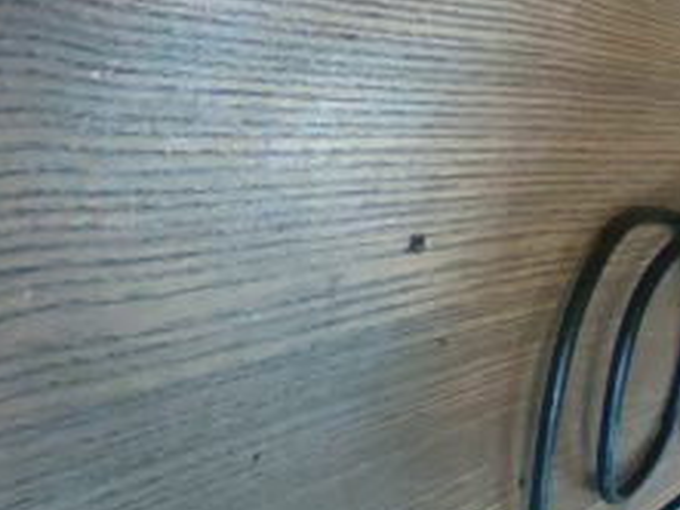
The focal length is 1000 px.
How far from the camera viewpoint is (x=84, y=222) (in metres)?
0.156

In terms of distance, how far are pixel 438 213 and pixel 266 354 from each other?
55mm

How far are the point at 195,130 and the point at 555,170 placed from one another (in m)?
0.119

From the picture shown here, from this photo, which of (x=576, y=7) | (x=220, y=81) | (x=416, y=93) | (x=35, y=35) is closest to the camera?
(x=35, y=35)

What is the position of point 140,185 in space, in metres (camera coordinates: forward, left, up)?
(0.162, 0.030, 0.011)

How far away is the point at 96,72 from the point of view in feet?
0.501

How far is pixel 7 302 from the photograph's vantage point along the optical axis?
14.9 cm

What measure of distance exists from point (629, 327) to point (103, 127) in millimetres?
194

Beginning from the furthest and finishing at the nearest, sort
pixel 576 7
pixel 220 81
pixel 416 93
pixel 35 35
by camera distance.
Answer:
1. pixel 576 7
2. pixel 416 93
3. pixel 220 81
4. pixel 35 35

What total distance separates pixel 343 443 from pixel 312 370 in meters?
0.021

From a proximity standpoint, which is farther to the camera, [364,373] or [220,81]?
[364,373]

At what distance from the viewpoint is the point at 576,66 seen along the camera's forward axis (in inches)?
10.04

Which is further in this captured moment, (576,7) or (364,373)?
(576,7)

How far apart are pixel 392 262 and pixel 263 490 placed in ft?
0.176

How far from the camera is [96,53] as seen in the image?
15.2 centimetres

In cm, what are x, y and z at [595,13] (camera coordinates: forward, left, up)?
(25.7, -6.7, 6.3)

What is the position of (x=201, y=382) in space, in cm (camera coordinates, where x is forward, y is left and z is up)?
(17.8, 2.3, -2.2)

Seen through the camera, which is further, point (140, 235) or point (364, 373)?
point (364, 373)

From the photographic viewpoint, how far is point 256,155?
0.179 metres

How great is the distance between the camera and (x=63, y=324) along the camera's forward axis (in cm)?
15.6

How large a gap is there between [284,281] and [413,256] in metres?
0.039

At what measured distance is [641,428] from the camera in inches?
13.06

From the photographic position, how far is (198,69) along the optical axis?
16.6 centimetres
